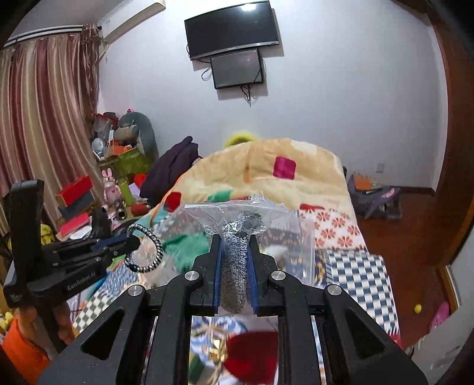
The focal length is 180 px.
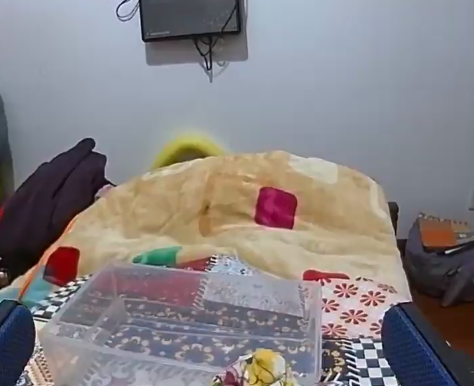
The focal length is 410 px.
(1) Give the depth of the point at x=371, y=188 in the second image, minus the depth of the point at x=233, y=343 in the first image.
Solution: 76.7 centimeters
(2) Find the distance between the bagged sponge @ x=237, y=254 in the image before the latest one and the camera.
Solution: 11.8 centimeters
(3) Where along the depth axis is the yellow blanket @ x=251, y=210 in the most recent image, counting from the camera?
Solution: 86.0 centimeters
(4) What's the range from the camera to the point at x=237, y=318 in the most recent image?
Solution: 48.1 centimeters
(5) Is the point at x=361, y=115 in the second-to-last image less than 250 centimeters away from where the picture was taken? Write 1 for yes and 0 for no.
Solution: 1
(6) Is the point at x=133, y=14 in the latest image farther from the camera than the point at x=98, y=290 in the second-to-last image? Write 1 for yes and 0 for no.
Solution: 1
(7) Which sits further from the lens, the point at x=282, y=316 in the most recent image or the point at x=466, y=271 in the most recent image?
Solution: the point at x=466, y=271 in the most recent image
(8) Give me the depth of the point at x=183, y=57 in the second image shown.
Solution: 159.1 centimeters
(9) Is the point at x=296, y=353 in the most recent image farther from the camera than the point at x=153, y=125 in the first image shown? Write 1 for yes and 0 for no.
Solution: 0
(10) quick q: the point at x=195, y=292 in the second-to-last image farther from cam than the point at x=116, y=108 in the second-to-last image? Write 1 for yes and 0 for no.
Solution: 0
